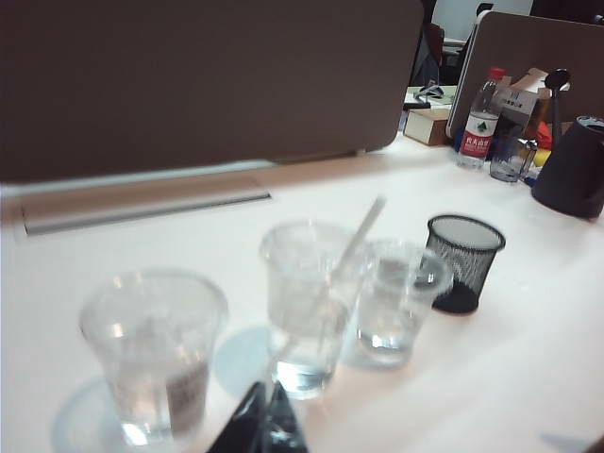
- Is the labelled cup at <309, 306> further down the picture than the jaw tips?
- No
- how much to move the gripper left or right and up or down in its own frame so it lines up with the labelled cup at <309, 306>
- 7 millimeters to the right / 136 millimeters down
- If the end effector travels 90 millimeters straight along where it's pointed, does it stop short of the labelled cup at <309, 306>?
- Yes
